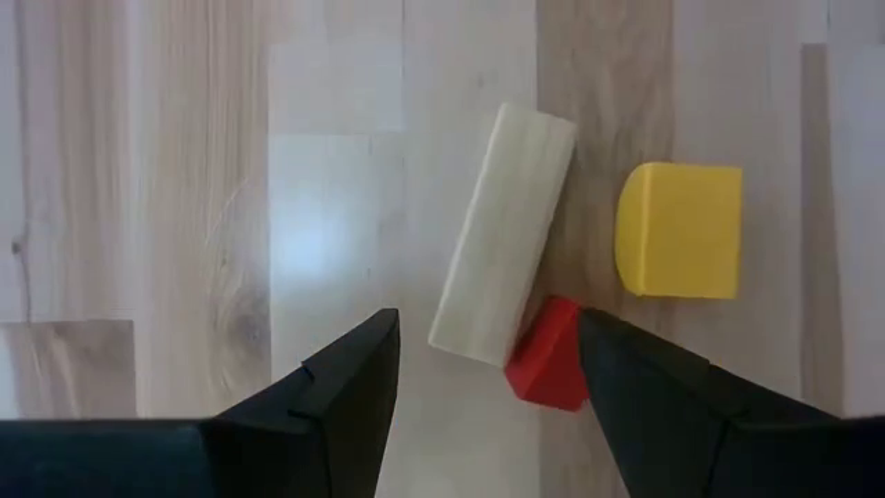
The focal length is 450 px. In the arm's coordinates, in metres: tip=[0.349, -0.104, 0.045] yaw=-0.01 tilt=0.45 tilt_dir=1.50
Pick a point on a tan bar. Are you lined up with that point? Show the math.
Tan bar: at (501, 237)
Spot straight below the gripper: (478, 325)
Gap right in the image ≈ 0.007 m
Gap up in the image ≈ 0.026 m
Image right, in the arm's axes = (cos(yaw), sin(yaw)) = (cos(-0.01), sin(-0.01)) = (1.000, -0.010)
Image up, in the arm's axes = (-sin(yaw), cos(yaw)) = (0.010, 1.000)
Move = gap right × image right + gap up × image up = 0.007 × (1.000, -0.010) + 0.026 × (0.010, 1.000) = (0.007, 0.026) m
Target = tip + move = (0.349, -0.104) + (0.007, 0.026) = (0.356, -0.078) m
Length of the move = √(0.007² + 0.026²) = 0.027 m
Lined up (within 0.02 m)? 0.027 ≥ 0.02, so no
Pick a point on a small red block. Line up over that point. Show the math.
Small red block: at (545, 356)
Spot straight below the gripper: (478, 325)
Gap right in the image ≈ 0.018 m
Gap up in the image ≈ -0.008 m
Image right, in the arm's axes = (cos(yaw), sin(yaw)) = (cos(-0.01), sin(-0.01)) = (1.000, -0.010)
Image up, in the arm's axes = (-sin(yaw), cos(yaw)) = (0.010, 1.000)
Move = gap right × image right + gap up × image up = 0.018 × (1.000, -0.010) + (-0.008) × (0.010, 1.000) = (0.018, -0.008) m
Target = tip + move = (0.349, -0.104) + (0.018, -0.008) = (0.367, -0.112) m
Length of the move = √(0.018² + (-0.008)²) = 0.01970 m
Lined up to begin with (within 0.02 m)? 0.01970 < 0.02, so yes
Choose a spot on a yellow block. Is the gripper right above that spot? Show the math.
Yellow block: at (681, 231)
Spot straight below the gripper: (478, 325)
Gap right in the image ≈ 0.058 m
Gap up in the image ≈ 0.028 m
Image right, in the arm's axes = (cos(yaw), sin(yaw)) = (cos(-0.01), sin(-0.01)) = (1.000, -0.010)
Image up, in the arm's axes = (-sin(yaw), cos(yaw)) = (0.010, 1.000)
Move = gap right × image right + gap up × image up = 0.058 × (1.000, -0.010) + 0.028 × (0.010, 1.000) = (0.058, 0.027) m
Target = tip + move = (0.349, -0.104) + (0.058, 0.027) = (0.407, -0.077) m
Length of the move = √(0.058² + 0.027²) = 0.064 m
Lined up (within 0.02 m)? 0.064 ≥ 0.02, so no
